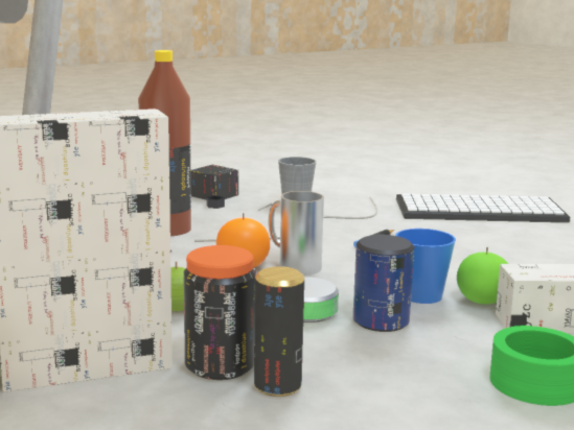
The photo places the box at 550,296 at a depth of 110.5 cm.
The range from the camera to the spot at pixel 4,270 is 89.1 cm.
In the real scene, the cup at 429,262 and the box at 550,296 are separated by 16.2 cm, point to point.
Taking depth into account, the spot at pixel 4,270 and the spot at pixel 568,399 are 61.5 cm apart.
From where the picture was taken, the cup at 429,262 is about 117.8 cm away.
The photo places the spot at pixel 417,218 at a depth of 159.7 cm.
